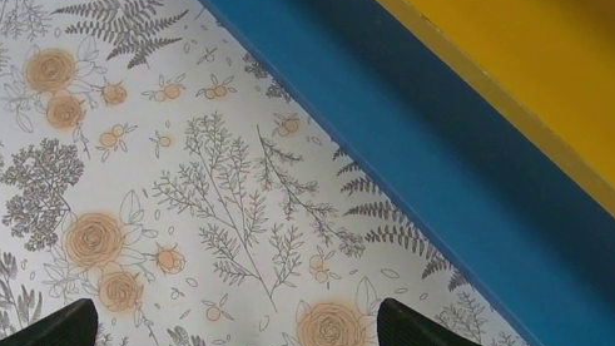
Should you shift left or right to be lined up with the yellow board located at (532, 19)?
Answer: right
How far ahead along the tool axis is the yellow board from the TCP?
Answer: ~0.136 m
